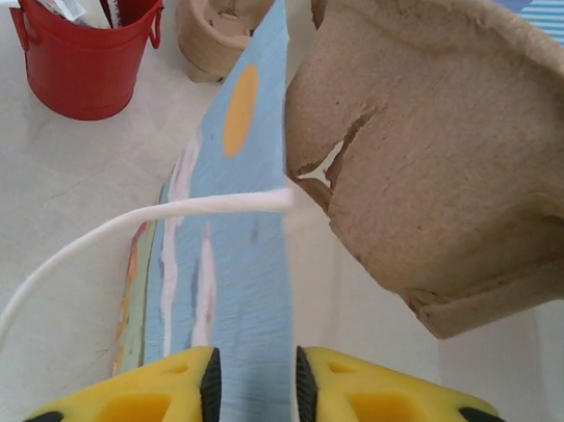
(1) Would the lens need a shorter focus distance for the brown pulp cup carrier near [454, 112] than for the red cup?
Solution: Yes
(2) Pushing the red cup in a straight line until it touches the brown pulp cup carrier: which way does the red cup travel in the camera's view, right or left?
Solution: Right
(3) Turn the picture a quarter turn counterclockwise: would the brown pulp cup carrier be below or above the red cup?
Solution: Above
